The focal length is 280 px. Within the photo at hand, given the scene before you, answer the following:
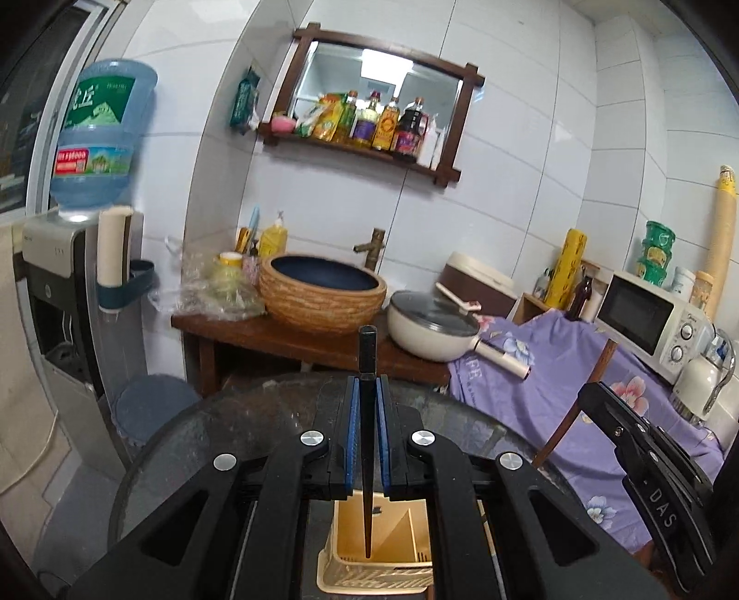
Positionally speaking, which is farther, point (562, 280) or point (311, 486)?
point (562, 280)

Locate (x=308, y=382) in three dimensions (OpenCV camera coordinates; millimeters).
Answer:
(-129, 154, 585)

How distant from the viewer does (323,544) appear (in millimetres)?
262

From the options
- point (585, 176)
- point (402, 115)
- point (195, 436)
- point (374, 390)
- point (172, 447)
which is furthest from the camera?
point (585, 176)

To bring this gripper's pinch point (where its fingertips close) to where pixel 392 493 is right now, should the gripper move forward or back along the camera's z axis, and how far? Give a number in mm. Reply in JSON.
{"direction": "back", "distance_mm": 65}

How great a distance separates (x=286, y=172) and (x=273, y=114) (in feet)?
0.800

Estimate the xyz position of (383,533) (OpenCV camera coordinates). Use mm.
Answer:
(15, 232, 228)

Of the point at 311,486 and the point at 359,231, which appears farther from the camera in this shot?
the point at 359,231

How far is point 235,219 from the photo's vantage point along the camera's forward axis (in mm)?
957

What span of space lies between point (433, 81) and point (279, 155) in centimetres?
68.7

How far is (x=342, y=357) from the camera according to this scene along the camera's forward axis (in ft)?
2.310

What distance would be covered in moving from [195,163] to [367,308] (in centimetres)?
61.5

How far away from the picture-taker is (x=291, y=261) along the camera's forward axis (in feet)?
3.028

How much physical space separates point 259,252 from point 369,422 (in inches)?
38.06

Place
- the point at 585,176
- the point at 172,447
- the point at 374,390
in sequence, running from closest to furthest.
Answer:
the point at 374,390
the point at 172,447
the point at 585,176

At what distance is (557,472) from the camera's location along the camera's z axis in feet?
1.436

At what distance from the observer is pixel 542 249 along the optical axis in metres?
1.135

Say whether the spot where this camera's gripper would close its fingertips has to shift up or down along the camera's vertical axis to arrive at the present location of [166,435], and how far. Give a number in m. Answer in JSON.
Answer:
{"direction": "down", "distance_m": 0.161}

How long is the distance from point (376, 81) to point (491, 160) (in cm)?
56.4

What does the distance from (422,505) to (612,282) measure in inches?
42.36

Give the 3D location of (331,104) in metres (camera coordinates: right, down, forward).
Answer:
(-0.132, -0.722, 0.792)

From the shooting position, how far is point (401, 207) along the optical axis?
1.034 meters

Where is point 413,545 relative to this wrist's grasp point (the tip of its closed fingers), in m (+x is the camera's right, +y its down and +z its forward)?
(0.039, 0.172, 0.054)

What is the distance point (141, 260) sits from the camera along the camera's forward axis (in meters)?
0.592

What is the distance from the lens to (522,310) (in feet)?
3.987

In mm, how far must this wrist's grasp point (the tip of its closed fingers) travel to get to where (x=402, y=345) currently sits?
674

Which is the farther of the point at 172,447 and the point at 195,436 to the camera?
the point at 195,436
